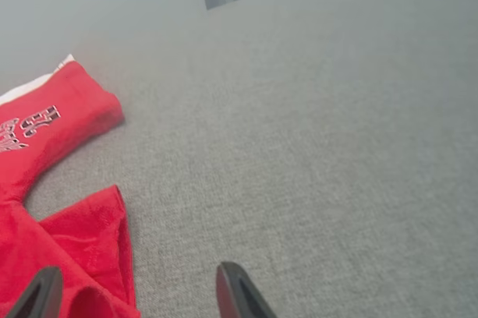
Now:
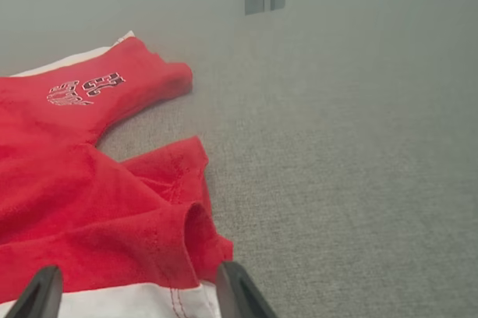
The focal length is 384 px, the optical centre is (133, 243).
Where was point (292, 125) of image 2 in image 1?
[222, 153]
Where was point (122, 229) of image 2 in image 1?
hidden
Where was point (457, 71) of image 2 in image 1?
[399, 66]
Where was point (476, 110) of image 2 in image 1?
[415, 113]
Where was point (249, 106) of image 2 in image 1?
[181, 134]
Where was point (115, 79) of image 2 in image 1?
[52, 114]
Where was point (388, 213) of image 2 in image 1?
[314, 252]
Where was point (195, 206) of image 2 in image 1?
[87, 288]
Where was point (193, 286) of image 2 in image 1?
out of view
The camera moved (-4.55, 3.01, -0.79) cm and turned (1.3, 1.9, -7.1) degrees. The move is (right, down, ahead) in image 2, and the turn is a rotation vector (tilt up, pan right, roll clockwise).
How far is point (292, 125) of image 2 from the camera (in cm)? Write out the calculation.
Match in image 1: (222, 153)
Lens distortion: small
Without the rotation = (222, 153) rotated by (-1.3, -1.9, 7.1) degrees = (218, 174)
Disparity in x = 218 - 292 = -74 px
Pixels from centre = 218 - 133 = 85 px
Depth = (focal length × move right - pixels from centre × move ahead) / disparity = (384 × (-4.55) - 85 × (-0.79)) / (-74) = (-1747.2 - (-67.15)) / (-74) = -1680.05 / (-74) = 22.7 cm
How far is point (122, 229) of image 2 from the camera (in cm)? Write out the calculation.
Match in image 1: hidden, so can't triangulate
Estimated depth ≈ 15.5 cm
